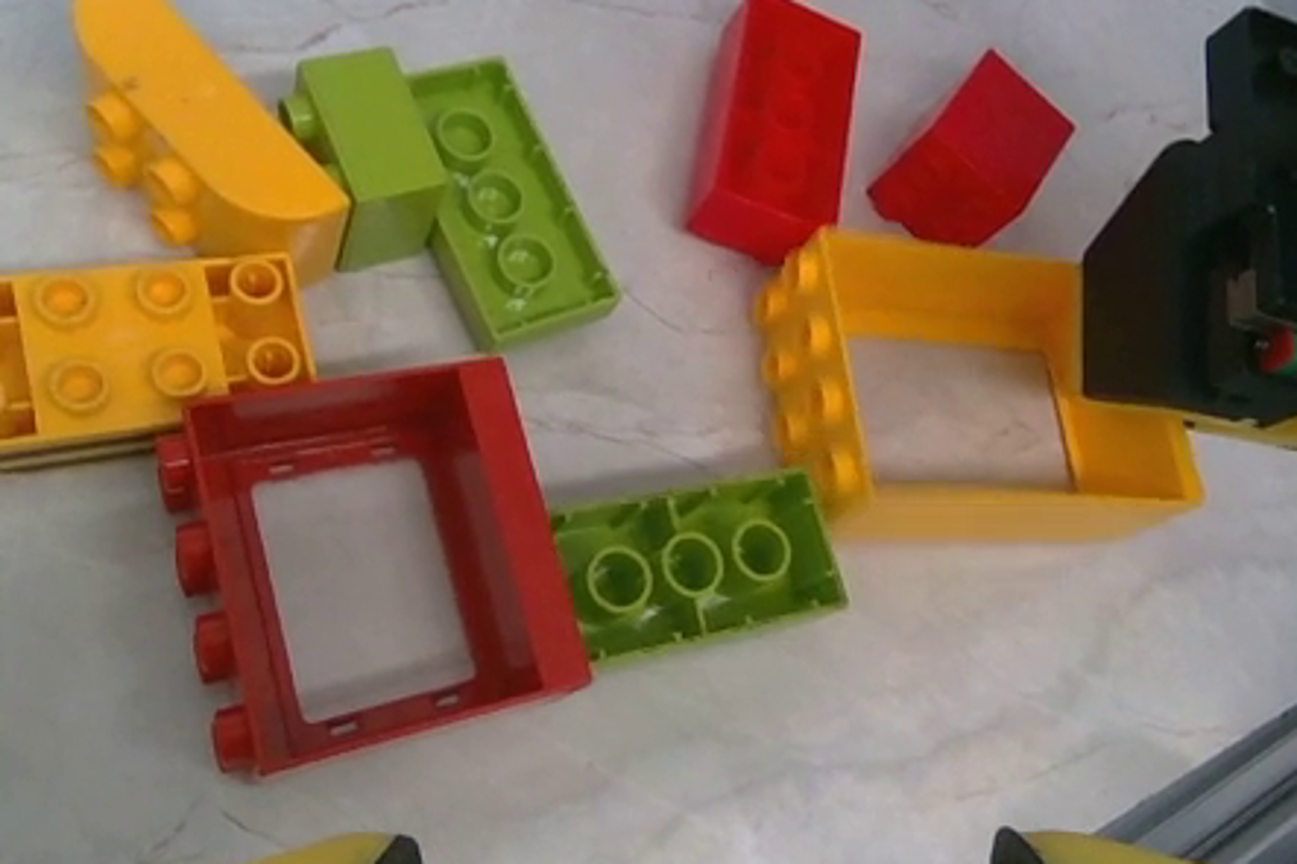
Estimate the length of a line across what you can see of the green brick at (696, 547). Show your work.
Actual size ≈ 3.1 cm
Opposite edges: (683, 489), (716, 635)
Size in the image = sqrt((716 - 683)^2 + (635 - 489)^2) = 150 px
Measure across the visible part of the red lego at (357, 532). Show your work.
Actual size ≈ 6.7 cm
Opposite edges: (321, 385), (408, 734)
Size in the image = sqrt((408 - 321)^2 + (734 - 385)^2) = 360 px
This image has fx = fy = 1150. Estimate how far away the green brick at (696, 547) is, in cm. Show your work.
Depth = focal length * actual size / size in the image = 1150 * 3.1 / 150 = 23.8 cm
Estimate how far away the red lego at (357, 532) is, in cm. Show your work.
Depth = focal length * actual size / size in the image = 1150 * 6.7 / 360 = 21.4 cm
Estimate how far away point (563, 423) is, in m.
0.253
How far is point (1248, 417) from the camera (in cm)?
23.3
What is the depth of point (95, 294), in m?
0.201
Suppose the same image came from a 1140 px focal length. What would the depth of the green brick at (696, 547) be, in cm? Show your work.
Depth = focal length * actual size / size in the image = 1140 * 3.1 / 150 = 23.6 cm
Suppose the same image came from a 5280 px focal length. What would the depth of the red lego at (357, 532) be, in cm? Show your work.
Depth = focal length * actual size / size in the image = 5280 * 6.7 / 360 = 98.3 cm
